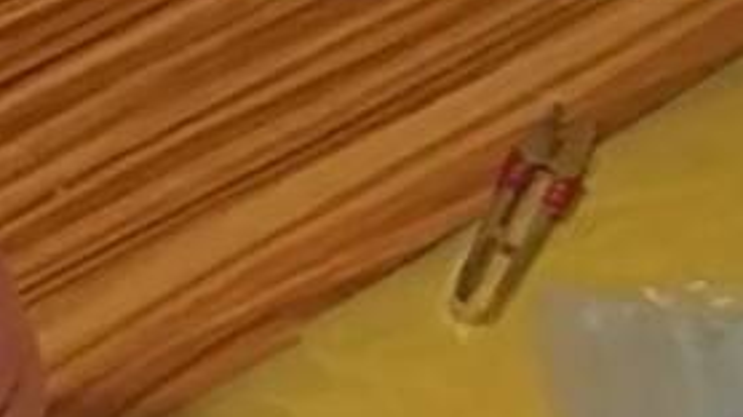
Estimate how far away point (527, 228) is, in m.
0.58
